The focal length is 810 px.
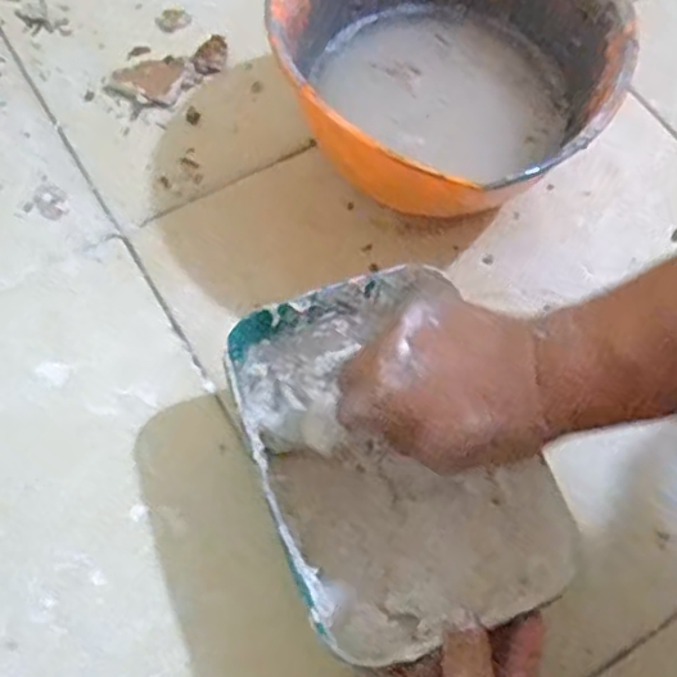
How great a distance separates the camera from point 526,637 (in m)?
0.38

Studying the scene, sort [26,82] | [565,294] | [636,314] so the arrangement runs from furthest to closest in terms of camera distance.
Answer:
[26,82]
[565,294]
[636,314]

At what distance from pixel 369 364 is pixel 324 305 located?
0.09 metres

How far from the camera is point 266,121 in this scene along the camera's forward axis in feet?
2.03

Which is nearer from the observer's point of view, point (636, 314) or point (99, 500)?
point (636, 314)

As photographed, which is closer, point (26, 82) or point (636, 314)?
point (636, 314)

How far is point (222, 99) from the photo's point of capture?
0.63m

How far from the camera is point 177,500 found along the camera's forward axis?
482mm

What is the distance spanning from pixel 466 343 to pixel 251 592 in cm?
20.5

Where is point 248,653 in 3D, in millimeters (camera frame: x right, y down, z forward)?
(-50, 176, 451)

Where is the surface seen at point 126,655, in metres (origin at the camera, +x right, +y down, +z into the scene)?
(-0.116, 0.174, 0.443)

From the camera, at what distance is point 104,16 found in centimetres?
67.6

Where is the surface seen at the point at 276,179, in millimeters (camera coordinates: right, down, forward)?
(-45, -117, 599)

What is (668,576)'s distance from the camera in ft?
1.55

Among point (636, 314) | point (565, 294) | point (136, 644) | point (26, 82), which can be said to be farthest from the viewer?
point (26, 82)

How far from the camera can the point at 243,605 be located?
0.46 metres

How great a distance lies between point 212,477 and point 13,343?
16.1 centimetres

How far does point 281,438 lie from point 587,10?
0.35m

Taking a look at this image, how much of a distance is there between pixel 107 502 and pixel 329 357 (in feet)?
0.52

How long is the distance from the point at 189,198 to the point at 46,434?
0.648 ft

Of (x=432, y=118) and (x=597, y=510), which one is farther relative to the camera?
(x=432, y=118)

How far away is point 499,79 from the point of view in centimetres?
58.8

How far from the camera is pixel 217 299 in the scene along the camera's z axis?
1.809ft
